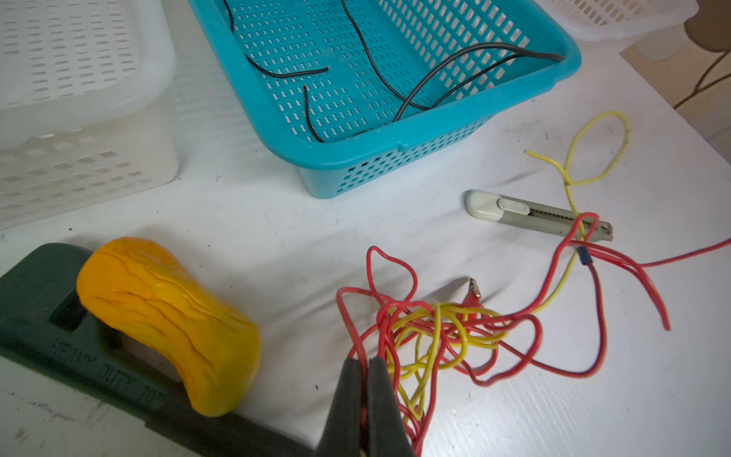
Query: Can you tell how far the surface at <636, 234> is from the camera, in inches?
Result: 11 inches
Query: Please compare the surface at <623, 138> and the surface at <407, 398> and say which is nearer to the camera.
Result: The surface at <407, 398>
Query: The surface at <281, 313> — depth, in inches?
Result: 7 inches
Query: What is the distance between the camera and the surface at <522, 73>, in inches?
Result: 9 inches
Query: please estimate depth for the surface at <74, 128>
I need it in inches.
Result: 4 inches
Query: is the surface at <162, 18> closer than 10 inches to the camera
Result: Yes
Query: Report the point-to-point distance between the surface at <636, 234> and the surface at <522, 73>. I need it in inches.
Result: 9 inches
